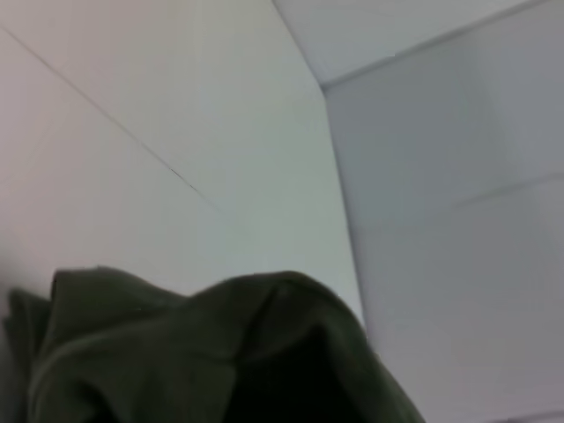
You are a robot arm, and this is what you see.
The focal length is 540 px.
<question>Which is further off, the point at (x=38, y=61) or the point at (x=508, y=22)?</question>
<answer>the point at (x=508, y=22)</answer>
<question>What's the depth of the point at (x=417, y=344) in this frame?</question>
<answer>~0.928 m</answer>
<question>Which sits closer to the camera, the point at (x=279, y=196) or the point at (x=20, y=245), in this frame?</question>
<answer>the point at (x=20, y=245)</answer>
